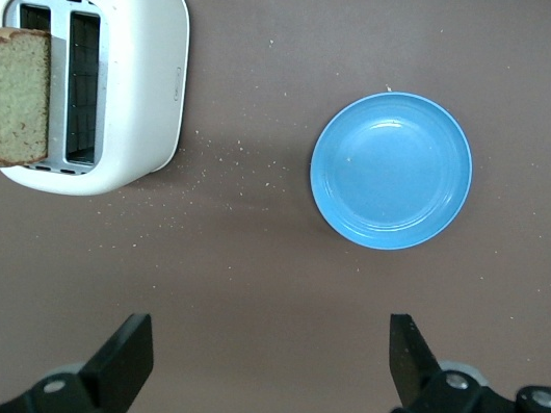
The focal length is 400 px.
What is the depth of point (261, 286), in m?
0.553
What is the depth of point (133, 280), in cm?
55.1
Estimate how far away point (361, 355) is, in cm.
57.5
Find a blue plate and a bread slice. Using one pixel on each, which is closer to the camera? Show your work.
Blue plate: pixel (392, 162), depth: about 51.1 cm
Bread slice: pixel (4, 60), depth: about 29.2 cm
Depths: 29.2 < 51.1
Closer: bread slice
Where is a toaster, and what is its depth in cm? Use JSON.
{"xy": [117, 22], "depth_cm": 32.9}
